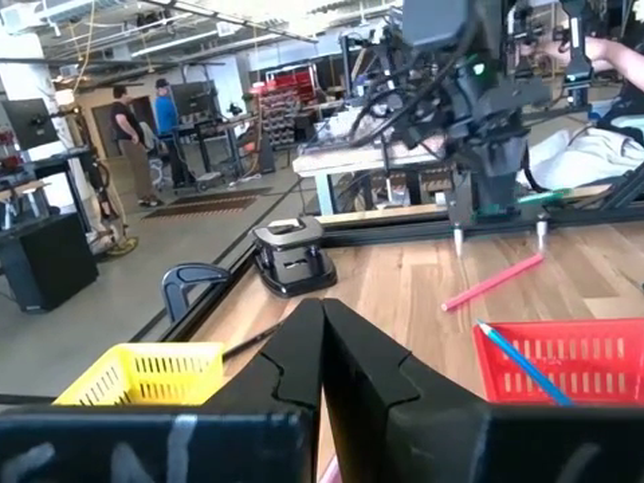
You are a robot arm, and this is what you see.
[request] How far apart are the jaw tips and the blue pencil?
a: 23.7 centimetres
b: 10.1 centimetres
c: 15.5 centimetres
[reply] a
